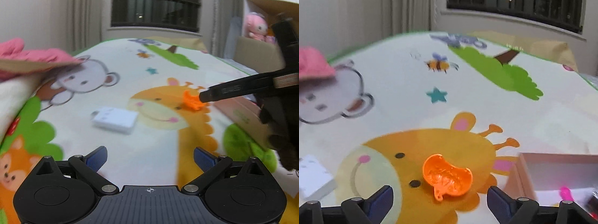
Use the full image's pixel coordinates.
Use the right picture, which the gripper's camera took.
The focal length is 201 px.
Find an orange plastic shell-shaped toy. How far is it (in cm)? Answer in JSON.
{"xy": [446, 178], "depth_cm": 23.8}
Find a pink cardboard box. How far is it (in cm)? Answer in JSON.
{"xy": [571, 165], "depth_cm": 21.3}
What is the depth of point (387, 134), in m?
0.34
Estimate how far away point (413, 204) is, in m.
0.23
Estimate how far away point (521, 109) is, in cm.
41.8
